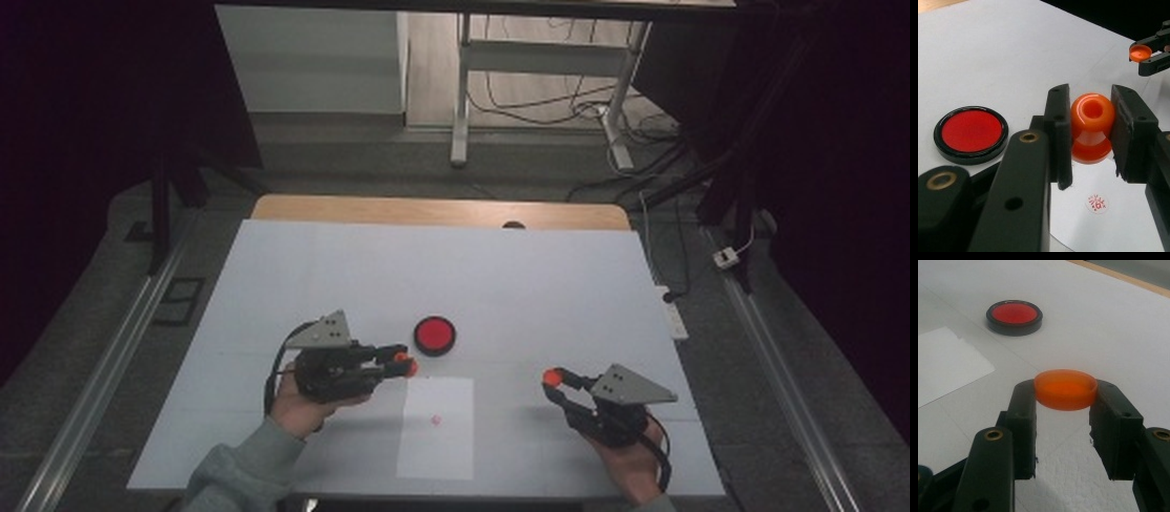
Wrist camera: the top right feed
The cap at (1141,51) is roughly 3 centimetres across.
